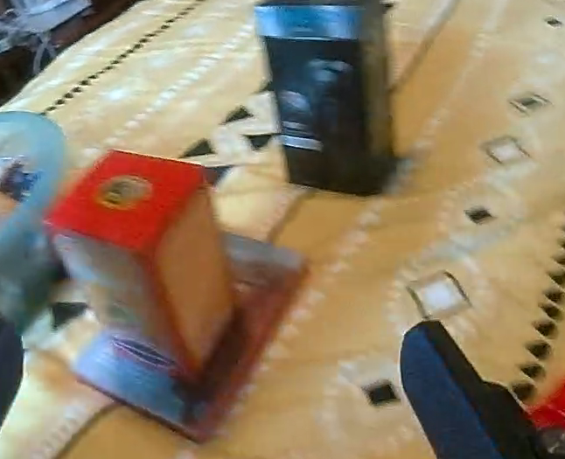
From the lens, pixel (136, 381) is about 37.1 cm away.
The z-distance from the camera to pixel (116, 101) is 73.0 cm.
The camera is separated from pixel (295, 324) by 40.5 cm.
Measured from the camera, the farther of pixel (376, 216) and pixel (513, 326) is pixel (376, 216).
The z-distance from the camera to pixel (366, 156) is 47.3 cm.
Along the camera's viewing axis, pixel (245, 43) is 78.1 cm out.
